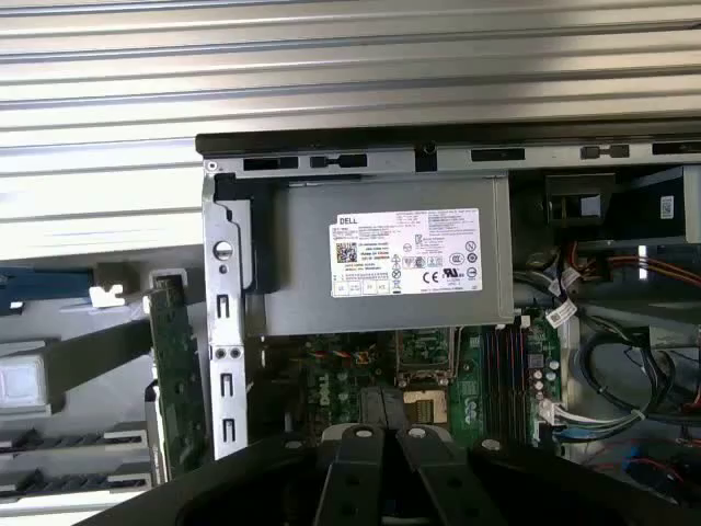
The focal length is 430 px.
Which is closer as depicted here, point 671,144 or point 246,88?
point 671,144

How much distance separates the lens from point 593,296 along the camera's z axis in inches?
14.20

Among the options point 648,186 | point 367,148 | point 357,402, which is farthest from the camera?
point 357,402

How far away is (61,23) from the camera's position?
372mm

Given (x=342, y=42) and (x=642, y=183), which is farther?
(x=342, y=42)

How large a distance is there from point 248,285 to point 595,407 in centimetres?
33.6

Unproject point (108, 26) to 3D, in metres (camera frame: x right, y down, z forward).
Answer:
(-0.210, -0.209, 0.372)

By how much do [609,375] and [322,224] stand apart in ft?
1.024

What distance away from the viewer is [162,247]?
372mm

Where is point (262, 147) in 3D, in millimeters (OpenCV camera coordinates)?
(-43, -58, 210)

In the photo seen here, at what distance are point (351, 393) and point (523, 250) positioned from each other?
7.57 inches

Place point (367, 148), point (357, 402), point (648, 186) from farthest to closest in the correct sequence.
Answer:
point (357, 402) → point (648, 186) → point (367, 148)

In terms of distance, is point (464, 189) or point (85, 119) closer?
point (464, 189)

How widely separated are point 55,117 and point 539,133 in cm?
39.2

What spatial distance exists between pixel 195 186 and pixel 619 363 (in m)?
0.403

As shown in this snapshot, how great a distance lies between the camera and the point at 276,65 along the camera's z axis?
373 millimetres

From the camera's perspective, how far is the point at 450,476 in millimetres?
89

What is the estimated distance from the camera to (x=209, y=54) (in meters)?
0.373

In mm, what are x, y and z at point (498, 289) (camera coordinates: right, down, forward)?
(77, 12, 224)

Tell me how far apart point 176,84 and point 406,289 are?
0.951ft

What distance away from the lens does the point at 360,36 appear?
1.219 ft

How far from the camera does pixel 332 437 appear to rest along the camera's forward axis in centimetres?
11.5

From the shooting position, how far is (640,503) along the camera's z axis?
3.09 inches
